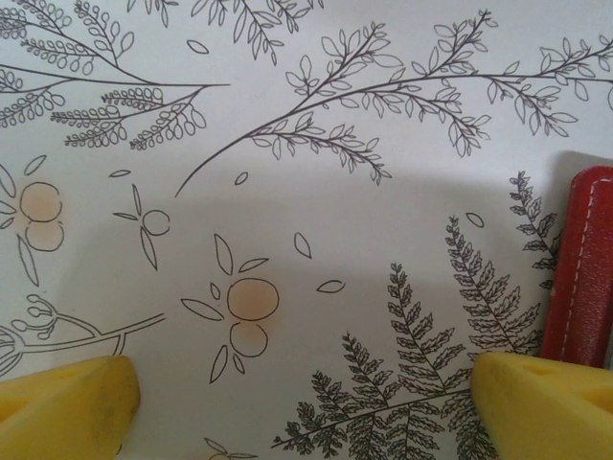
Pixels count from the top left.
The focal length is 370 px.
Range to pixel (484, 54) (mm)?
Approx. 90 millimeters
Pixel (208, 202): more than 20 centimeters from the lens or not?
Nope
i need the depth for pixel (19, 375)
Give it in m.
Approx. 0.093 meters
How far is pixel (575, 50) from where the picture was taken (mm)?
Approx. 90 millimeters
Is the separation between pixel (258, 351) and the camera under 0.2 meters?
Yep
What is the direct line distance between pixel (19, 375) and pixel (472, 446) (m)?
Approx. 0.116 meters
